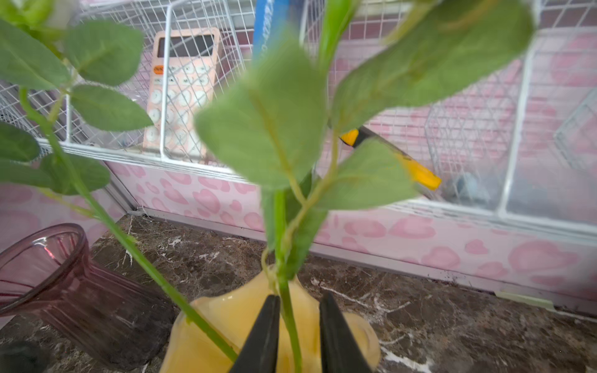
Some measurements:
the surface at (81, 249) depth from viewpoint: 23 cm
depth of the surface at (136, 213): 58 cm
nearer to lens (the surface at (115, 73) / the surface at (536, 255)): the surface at (115, 73)
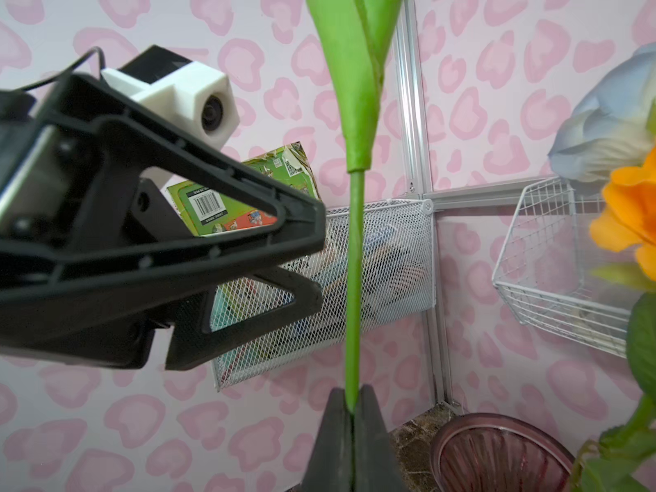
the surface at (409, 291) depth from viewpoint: 43 cm
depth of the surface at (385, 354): 55 cm
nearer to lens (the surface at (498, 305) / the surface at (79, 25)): the surface at (79, 25)
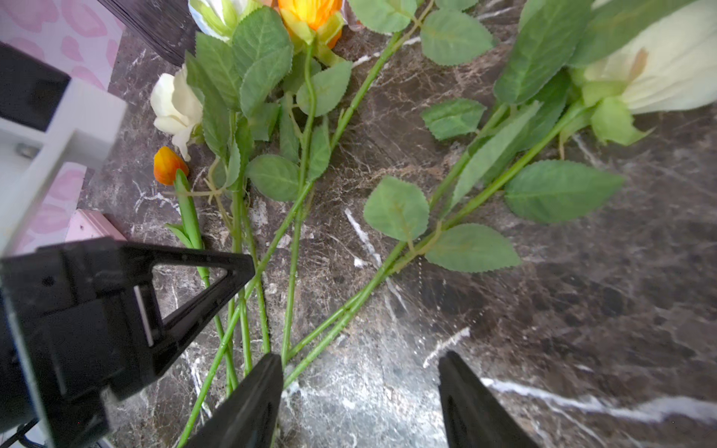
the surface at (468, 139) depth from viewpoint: 17 cm
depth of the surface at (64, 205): 48 cm
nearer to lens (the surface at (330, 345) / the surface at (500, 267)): the surface at (500, 267)
